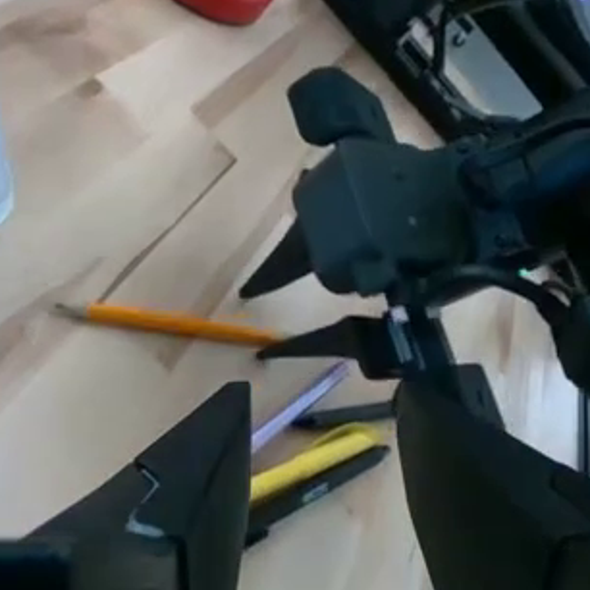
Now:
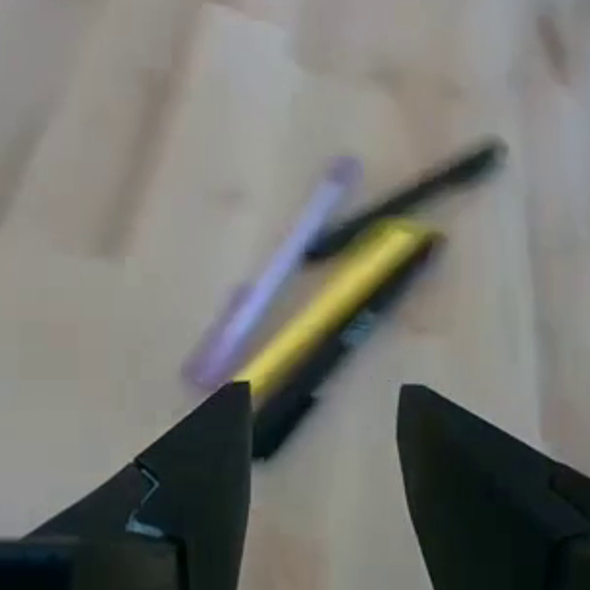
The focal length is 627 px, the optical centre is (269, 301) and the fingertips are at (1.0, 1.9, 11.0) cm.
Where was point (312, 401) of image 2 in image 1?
[266, 531]
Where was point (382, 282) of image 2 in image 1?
[339, 462]
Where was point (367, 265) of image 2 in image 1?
[333, 447]
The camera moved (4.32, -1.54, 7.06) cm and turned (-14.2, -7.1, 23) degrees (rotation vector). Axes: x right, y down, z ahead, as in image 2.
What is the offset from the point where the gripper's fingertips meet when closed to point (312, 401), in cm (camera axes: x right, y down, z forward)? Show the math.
Match in image 1: (266, 531)
Lens distortion: small
With the camera's turn undone = (266, 531) rotated by (14.2, 7.1, -23) degrees = (397, 341)
Disparity in x = 397 - 312 = 85 px
Pixels from centre = 397 - 269 = 128 px
Depth = (focal length * move right - pixels from centre * move ahead) / disparity = (627 * 4.32 - 128 * 7.06) / 85 = (2708.64 - 903.68) / 85 = 1804.96 / 85 = 21.2 cm
Right of the camera = (x - centre x) * depth / focal length = (312 - 269) * 21.2 / 627 = 1.5 cm
Down from the camera = (y - centre y) * depth / focal length = (401 - 301) * 21.2 / 627 = 3.4 cm
Offset = (right, down, depth) - fingertips = (1.5, 3.4, 21.2) - (1.0, 1.9, 11.0) = (0.5, 1.5, 10.2) cm
Between the fingers? no
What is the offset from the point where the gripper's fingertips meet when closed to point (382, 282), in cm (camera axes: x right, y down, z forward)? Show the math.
Match in image 1: (339, 462)
Lens distortion: small
With the camera's turn undone = (339, 462) rotated by (14.2, 7.1, -23) degrees = (442, 254)
Disparity in x = 442 - 382 = 60 px
Pixels from centre = 442 - 269 = 173 px
Depth = (focal length * move right - pixels from centre * move ahead) / disparity = (627 * 4.32 - 173 * 7.06) / 60 = (2708.64 - 1221.38) / 60 = 1487.26 / 60 = 24.8 cm
Right of the camera = (x - centre x) * depth / focal length = (382 - 269) * 24.8 / 627 = 4.5 cm
Down from the camera = (y - centre y) * depth / focal length = (282 - 301) * 24.8 / 627 = -0.8 cm
Offset = (right, down, depth) - fingertips = (4.5, -0.8, 24.8) - (1.0, 1.9, 11.0) = (3.5, -2.7, 13.8) cm
Between the fingers? no
